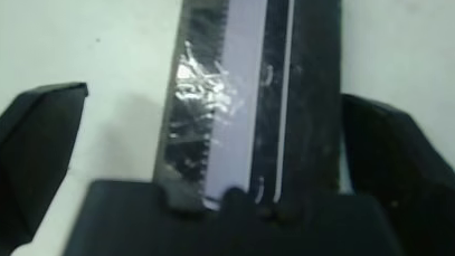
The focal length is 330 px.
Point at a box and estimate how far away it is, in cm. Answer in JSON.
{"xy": [253, 119], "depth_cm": 9.7}
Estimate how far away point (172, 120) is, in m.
0.10
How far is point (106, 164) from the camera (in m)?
0.13
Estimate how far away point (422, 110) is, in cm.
12.5
